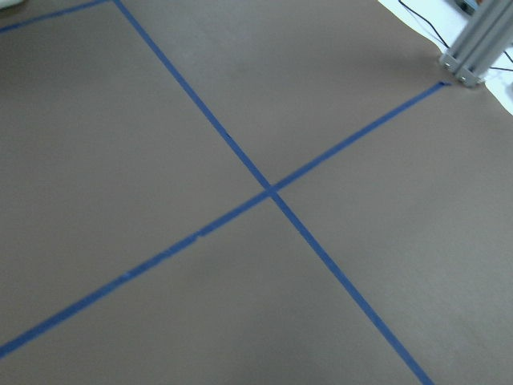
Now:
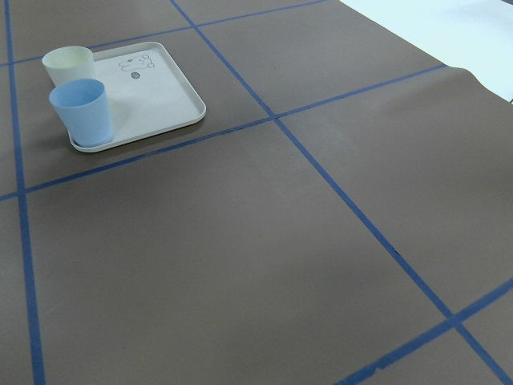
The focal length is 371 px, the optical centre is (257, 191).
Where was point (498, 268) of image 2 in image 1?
[316, 144]
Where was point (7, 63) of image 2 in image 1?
out of view
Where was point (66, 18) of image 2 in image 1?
out of view
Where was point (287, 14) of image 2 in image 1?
out of view
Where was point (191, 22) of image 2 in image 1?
out of view
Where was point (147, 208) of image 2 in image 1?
out of view
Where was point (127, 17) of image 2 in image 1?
out of view
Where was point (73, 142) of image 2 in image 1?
out of view
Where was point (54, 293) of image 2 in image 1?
out of view
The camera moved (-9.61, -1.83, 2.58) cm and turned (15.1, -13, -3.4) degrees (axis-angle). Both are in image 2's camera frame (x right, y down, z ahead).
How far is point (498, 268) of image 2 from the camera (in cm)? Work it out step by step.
Same point in image 1: (316, 144)
Lens distortion: small
Without the rotation = (316, 144) rotated by (-15.1, 13, 3.4) degrees = (408, 249)
Parallax in x = 408 - 498 = -90 px
Pixels from centre = 408 - 257 = 151 px
Depth = (focal length * move right - pixels from centre * move ahead) / parallax = (371 * (-9.61) - 151 * 2.58) / (-90) = (-3565.31 - 389.58) / (-90) = -3954.89 / (-90) = 43.9 cm
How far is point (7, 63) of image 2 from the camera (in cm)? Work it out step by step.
Same point in image 1: out of view, so can't triangulate
Depth ~ 76.2 cm
